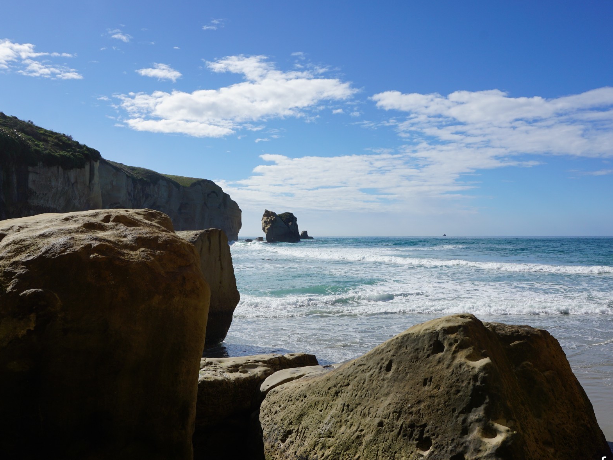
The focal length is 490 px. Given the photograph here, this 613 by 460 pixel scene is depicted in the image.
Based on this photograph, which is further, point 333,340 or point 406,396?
point 333,340

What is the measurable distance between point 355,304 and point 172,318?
34.0 ft

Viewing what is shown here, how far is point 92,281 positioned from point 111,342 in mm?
314

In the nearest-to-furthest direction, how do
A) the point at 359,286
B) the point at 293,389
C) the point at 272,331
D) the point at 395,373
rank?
the point at 395,373 < the point at 293,389 < the point at 272,331 < the point at 359,286

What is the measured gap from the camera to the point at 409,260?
29064 mm

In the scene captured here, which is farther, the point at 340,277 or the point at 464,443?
the point at 340,277

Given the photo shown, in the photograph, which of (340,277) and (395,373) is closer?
(395,373)

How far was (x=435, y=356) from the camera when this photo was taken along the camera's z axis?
253cm

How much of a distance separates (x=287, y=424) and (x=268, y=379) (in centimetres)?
69

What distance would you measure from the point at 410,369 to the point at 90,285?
1.70 meters

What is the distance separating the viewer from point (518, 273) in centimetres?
2074

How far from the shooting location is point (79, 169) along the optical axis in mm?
34001

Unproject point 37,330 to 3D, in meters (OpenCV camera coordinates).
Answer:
(-1.27, 0.48, 2.35)

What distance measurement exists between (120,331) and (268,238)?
72.4 metres

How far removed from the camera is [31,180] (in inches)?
1184

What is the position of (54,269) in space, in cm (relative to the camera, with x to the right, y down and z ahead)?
(-125, 20, 246)

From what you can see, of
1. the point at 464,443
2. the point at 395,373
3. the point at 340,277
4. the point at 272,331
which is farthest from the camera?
the point at 340,277

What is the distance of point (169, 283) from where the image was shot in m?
2.68

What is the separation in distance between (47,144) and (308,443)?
121 feet

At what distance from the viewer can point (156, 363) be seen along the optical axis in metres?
2.59

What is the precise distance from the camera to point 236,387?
12.4 feet

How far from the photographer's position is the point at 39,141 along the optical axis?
34.0m

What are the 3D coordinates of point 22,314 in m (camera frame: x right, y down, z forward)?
(-1.34, 0.40, 2.34)
